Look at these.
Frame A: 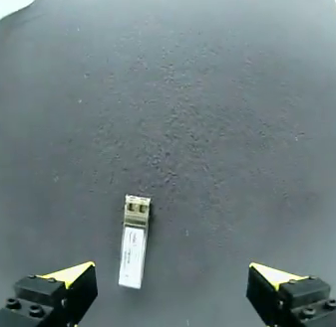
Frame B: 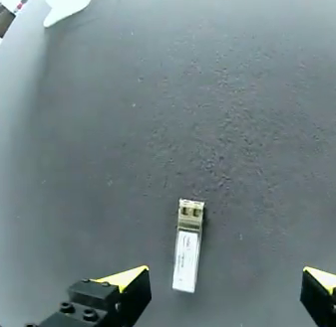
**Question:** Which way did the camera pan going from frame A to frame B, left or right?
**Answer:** left

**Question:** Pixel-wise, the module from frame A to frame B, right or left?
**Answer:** right

